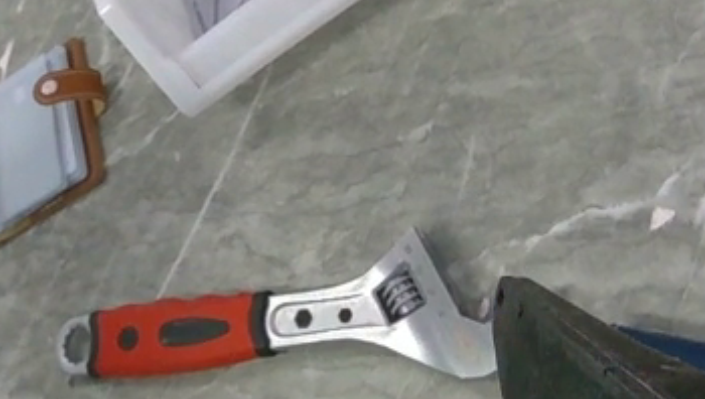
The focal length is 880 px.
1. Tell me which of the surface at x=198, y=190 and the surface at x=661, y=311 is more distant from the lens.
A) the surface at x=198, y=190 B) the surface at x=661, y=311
A)
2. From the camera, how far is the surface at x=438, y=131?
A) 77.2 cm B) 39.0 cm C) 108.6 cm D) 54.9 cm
B)
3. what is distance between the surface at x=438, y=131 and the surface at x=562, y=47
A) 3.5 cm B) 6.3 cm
B)
